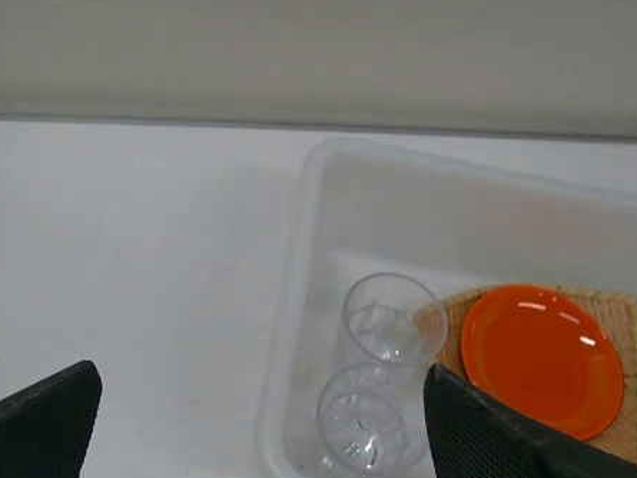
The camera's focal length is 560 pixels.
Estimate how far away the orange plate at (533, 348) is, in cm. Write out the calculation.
True size: about 15.0 cm
Opposite edges: (468, 313), (622, 398)
Size in the image = sqrt((622 - 468)^2 + (398 - 313)^2) = 176 px
Distance = focal length * true size / size in the image = 560 * 15.0 / 176 = 47.7 cm
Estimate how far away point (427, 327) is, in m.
0.493
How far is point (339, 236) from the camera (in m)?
0.555
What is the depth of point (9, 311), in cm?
49.8
